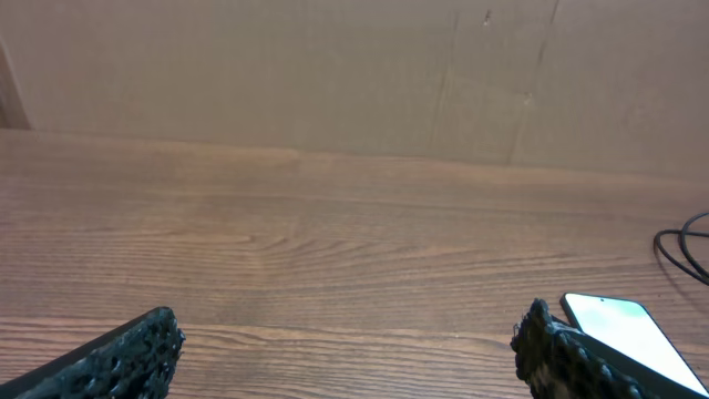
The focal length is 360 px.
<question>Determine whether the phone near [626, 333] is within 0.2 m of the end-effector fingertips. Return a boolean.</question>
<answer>False</answer>
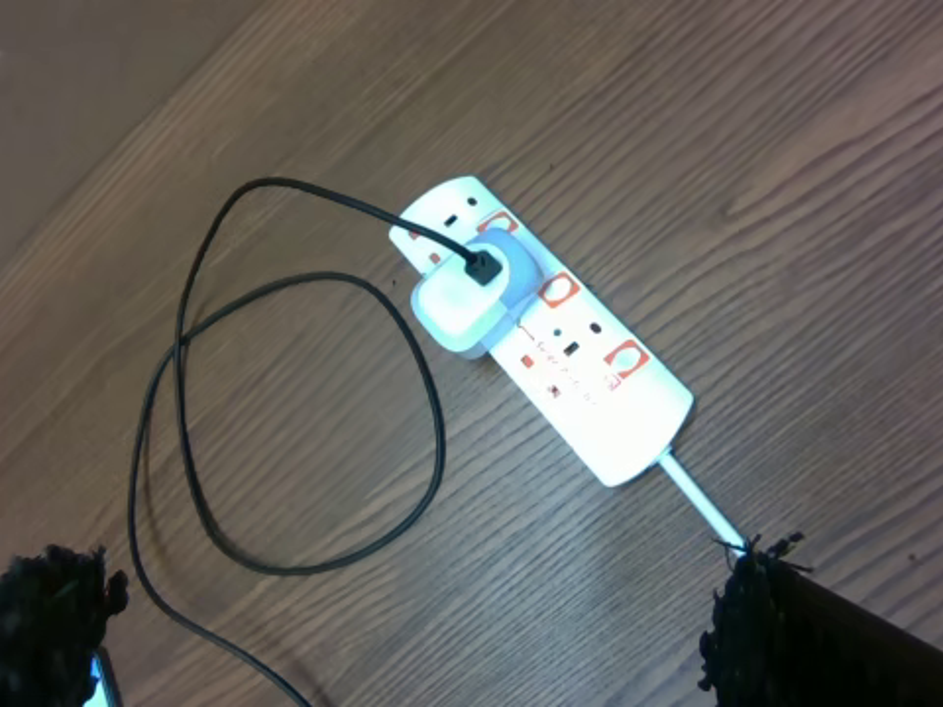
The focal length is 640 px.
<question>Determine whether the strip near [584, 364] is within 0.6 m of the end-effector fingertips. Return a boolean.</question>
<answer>True</answer>
